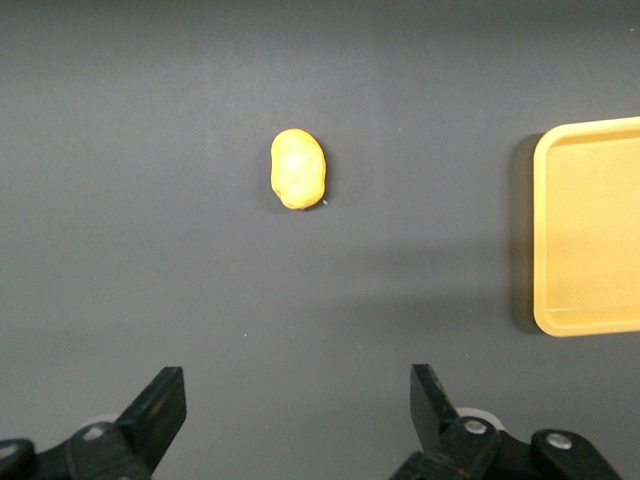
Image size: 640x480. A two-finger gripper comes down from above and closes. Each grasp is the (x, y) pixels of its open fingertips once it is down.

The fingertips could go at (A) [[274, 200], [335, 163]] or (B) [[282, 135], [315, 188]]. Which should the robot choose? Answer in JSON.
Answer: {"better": "A", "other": "too_narrow"}

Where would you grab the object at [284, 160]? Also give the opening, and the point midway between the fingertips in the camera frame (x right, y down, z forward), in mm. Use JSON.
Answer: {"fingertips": [[266, 169], [333, 170]], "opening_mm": 83, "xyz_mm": [-28, -91, 474]}

